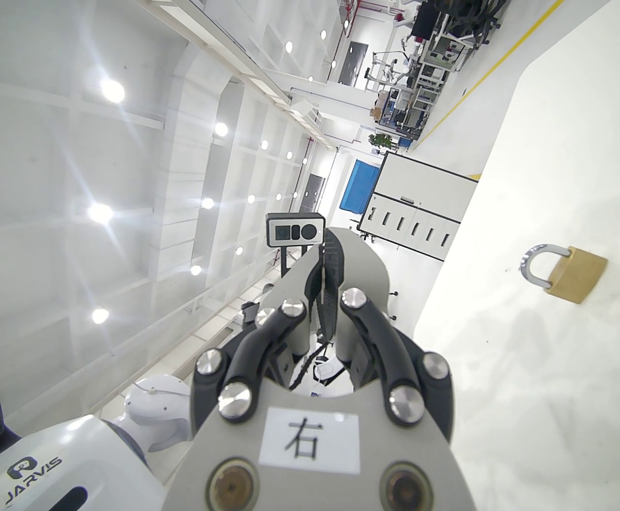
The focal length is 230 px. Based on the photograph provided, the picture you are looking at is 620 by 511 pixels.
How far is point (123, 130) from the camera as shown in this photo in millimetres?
2468

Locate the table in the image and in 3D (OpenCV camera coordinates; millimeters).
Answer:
(532,397), at (209, 149, 202)

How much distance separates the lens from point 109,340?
3.081m

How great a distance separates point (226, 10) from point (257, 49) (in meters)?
0.845

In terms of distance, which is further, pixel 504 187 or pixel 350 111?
pixel 350 111

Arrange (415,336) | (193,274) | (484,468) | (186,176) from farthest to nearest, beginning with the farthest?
(193,274)
(186,176)
(415,336)
(484,468)

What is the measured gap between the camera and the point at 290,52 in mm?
4432

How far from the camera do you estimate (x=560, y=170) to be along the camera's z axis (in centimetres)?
25.6

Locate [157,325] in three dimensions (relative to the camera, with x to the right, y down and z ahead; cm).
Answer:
(-272.2, 142.0, 379.0)

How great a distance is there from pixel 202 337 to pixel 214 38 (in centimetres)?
511.2

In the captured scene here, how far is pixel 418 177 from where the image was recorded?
6.513 ft

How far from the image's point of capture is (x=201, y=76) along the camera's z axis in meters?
2.959

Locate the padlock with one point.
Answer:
(576, 274)

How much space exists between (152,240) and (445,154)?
4568 mm

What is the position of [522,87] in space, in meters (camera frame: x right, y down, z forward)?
(0.383, -0.289, 0.393)

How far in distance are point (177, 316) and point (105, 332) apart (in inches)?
48.22

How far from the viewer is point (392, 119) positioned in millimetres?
5363

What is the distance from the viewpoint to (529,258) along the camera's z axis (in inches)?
7.61

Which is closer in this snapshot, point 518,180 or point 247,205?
point 518,180
